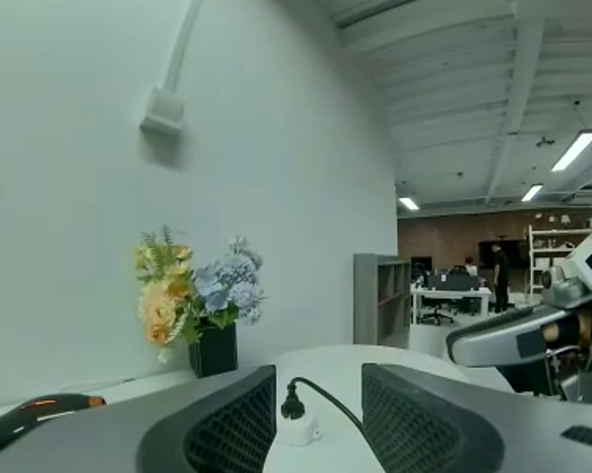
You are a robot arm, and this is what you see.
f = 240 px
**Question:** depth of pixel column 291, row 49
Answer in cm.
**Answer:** 95.8

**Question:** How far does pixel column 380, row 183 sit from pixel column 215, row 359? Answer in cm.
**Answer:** 184.8

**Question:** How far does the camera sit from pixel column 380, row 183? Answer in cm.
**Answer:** 191.3

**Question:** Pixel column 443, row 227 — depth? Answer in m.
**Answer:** 4.887

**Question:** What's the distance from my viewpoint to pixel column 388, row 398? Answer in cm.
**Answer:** 8.1

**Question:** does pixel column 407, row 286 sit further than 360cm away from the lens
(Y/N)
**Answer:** N

